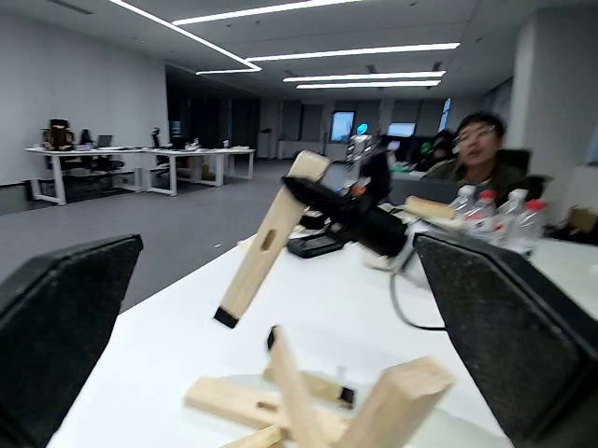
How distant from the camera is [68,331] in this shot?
0.064 m

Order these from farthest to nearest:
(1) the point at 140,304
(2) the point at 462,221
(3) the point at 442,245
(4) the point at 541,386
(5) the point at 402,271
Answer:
(2) the point at 462,221
(1) the point at 140,304
(5) the point at 402,271
(3) the point at 442,245
(4) the point at 541,386

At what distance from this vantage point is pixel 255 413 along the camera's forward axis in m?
0.345

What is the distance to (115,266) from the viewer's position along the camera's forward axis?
3.25 inches

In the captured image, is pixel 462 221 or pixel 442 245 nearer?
pixel 442 245

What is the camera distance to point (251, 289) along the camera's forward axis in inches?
13.80

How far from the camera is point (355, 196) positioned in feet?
1.031

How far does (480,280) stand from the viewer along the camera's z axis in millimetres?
67

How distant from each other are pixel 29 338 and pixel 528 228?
1.035 meters

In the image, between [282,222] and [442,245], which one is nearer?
[442,245]

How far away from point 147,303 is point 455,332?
0.621 meters

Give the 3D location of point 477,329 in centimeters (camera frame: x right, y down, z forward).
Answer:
(4.4, 2.2, 6.8)

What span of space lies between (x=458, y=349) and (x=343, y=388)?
0.364 metres

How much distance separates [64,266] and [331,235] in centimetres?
26.9

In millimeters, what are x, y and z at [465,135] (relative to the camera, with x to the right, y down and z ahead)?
(726, -431, 1218)

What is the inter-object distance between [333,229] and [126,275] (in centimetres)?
24.2

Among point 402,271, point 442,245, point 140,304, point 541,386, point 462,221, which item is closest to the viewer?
point 541,386

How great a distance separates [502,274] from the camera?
61 millimetres

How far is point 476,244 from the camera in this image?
73 millimetres

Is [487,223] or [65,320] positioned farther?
[487,223]

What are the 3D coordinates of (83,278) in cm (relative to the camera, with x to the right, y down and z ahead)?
(-5.2, 1.0, 6.9)

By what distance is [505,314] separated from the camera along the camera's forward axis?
6.0 cm
